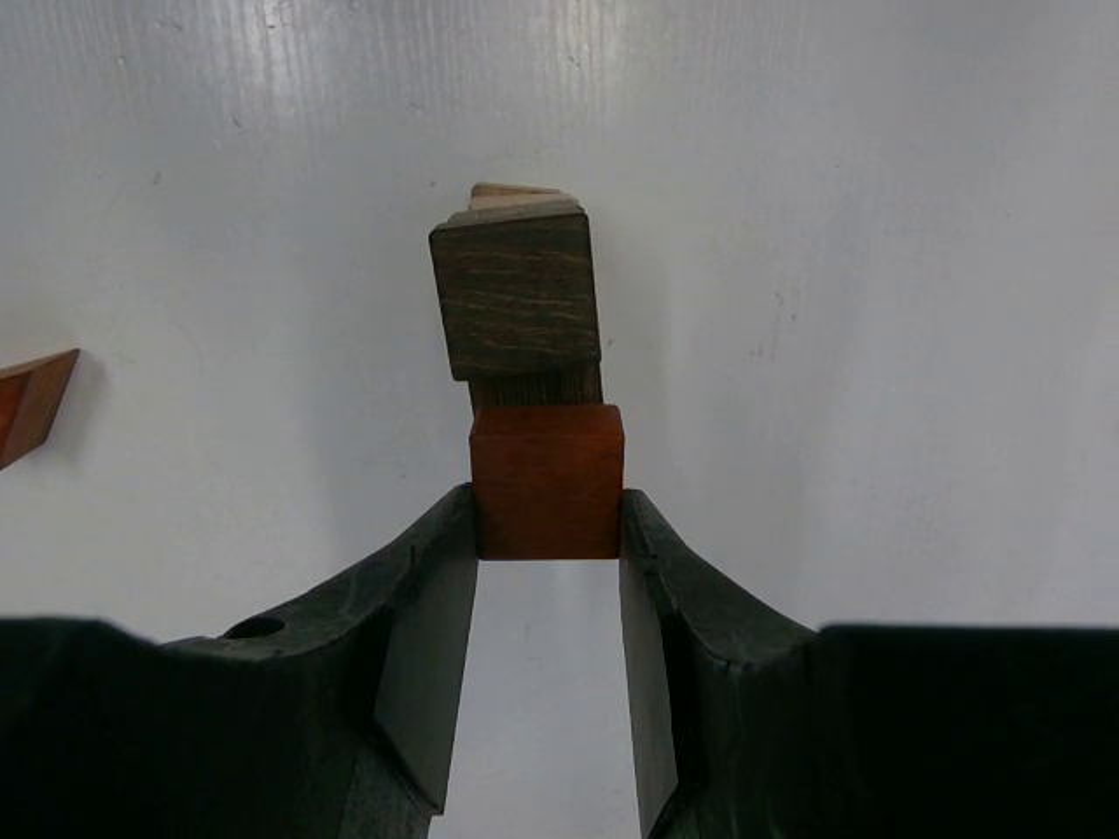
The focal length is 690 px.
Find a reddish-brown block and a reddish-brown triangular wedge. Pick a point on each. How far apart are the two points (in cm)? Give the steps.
Reddish-brown block: pixel (546, 481), depth ≈ 13.6 cm
Reddish-brown triangular wedge: pixel (27, 402), depth ≈ 22.5 cm
Difference in the image plane ≈ 17.6 cm
Depth difference = 22.5 − 13.6 = 8.9 cm
Total distance = √(difference in the image plane² + depth difference²) = √(17.6² + 8.9²) = 19.7 cm
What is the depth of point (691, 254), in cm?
25.1
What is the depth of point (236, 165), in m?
0.226
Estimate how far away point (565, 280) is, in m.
0.131
